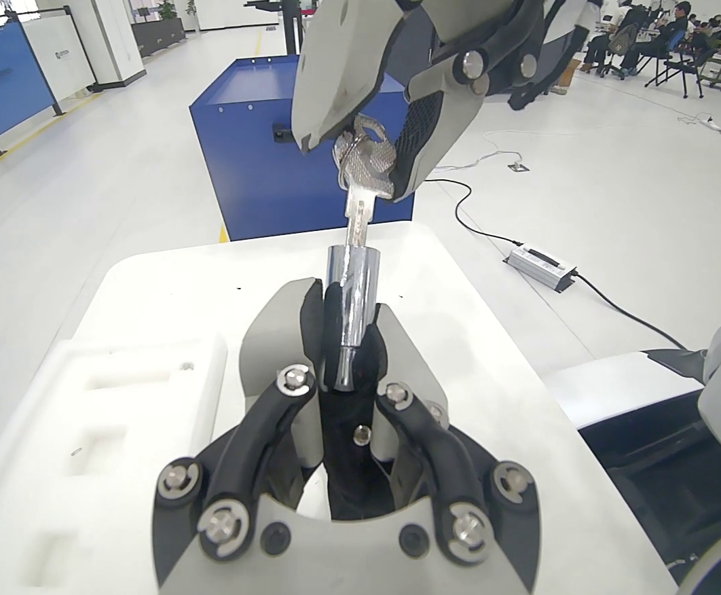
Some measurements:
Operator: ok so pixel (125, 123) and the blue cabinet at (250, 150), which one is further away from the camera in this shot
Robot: Of pixel (125, 123) and the blue cabinet at (250, 150), the more distant from the viewpoint is pixel (125, 123).
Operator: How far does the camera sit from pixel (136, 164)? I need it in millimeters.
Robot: The distance between the camera and pixel (136, 164) comes out to 2486 mm.
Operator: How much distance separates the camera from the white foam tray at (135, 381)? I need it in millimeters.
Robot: In camera coordinates, the white foam tray at (135, 381) has a depth of 346 mm.
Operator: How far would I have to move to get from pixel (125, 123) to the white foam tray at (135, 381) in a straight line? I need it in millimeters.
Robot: From pixel (125, 123) to the white foam tray at (135, 381) it is 4218 mm.
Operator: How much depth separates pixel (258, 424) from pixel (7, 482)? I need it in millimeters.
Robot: Subtracting the depth of pixel (258, 424) from that of pixel (7, 482) gives 176 mm.
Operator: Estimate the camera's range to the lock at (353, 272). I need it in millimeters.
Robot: The estimated depth of the lock at (353, 272) from the camera is 113 mm.
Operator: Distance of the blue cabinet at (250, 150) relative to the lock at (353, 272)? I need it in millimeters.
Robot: Between the lock at (353, 272) and the blue cabinet at (250, 150), the distance is 570 mm.
